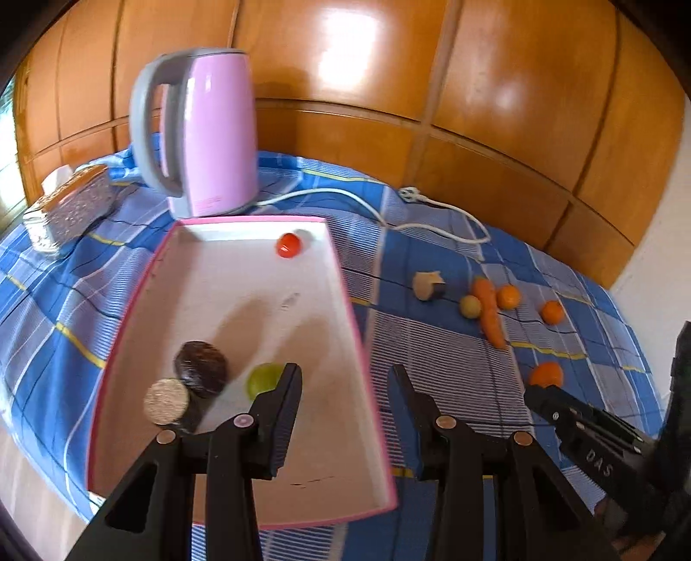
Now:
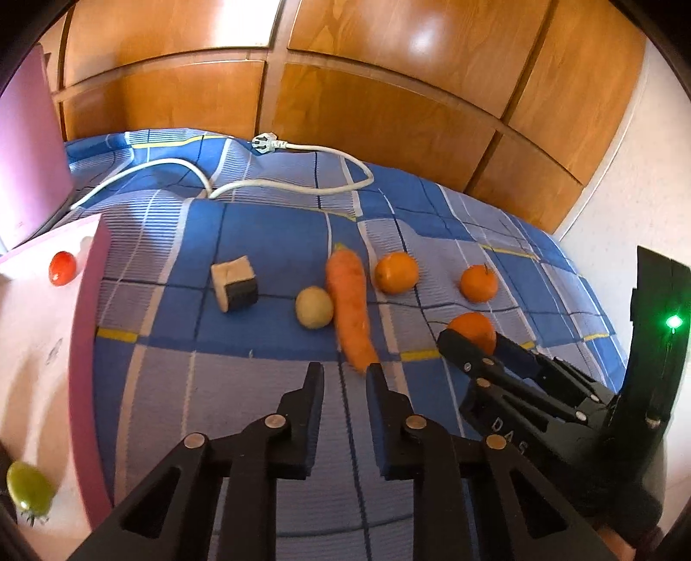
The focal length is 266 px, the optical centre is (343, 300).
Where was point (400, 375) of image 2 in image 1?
[511, 352]
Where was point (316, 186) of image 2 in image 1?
[455, 235]
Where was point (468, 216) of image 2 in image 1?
[546, 270]
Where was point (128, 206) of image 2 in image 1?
[334, 219]
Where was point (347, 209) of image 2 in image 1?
[473, 255]
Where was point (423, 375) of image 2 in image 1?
[523, 354]
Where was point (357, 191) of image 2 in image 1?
[480, 244]
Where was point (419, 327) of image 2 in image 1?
[519, 330]
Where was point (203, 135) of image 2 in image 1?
[365, 178]
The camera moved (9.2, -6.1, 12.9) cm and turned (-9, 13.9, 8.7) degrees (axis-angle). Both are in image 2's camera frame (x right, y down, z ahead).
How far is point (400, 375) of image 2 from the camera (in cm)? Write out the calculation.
Match in image 1: (511, 352)
Lens distortion: too large to triangulate
Estimated depth ≈ 17.5 cm
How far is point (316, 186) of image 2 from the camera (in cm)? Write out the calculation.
Match in image 1: (455, 235)
Lens distortion: too large to triangulate
Estimated depth ≈ 28.9 cm
